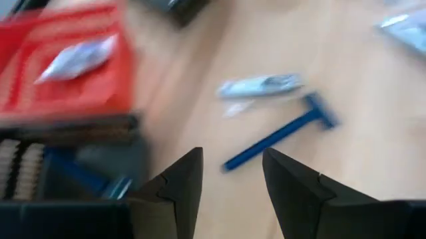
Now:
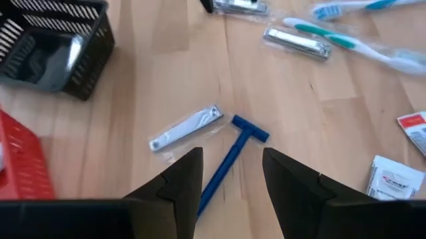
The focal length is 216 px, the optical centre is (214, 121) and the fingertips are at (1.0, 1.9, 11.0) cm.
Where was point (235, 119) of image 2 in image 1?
[308, 97]
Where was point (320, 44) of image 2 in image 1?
out of view
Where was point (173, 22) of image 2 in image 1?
out of view
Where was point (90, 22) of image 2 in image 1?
out of view
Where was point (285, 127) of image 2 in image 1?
[359, 122]
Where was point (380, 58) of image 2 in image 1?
out of view
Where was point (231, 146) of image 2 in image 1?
[295, 119]
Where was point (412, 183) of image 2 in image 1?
out of view
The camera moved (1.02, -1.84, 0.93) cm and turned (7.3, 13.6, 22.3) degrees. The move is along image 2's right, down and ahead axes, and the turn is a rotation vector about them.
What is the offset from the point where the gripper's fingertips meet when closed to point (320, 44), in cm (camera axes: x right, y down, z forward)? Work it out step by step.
Match in image 1: out of view, so can't triangulate
Depth by eye ≈ 24.6 cm
Right of the camera = (x - centre x) · depth / focal length = (320 - 214) · 24.6 / 216 = 12.1 cm
Down from the camera = (y - centre y) · depth / focal length = (44 - 121) · 24.6 / 216 = -8.8 cm
From the fingertips = (right, down, depth) - fingertips = (12.1, -8.8, 24.6) - (1.0, 1.9, 11.0) = (11.1, -10.7, 13.6) cm
If I closed now, would that point be between the fingertips? no
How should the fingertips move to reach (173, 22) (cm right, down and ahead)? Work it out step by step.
Match in image 1: out of view, so can't triangulate
Depth by eye ≈ 28.0 cm
Right of the camera = (x - centre x) · depth / focal length = (173 - 214) · 28.0 / 216 = -5.3 cm
Down from the camera = (y - centre y) · depth / focal length = (22 - 121) · 28.0 / 216 = -12.8 cm
From the fingertips = (right, down, depth) - fingertips = (-5.3, -12.8, 28.0) - (1.0, 1.9, 11.0) = (-6.3, -14.7, 17.0) cm
If I closed now, would that point be between the fingertips? no
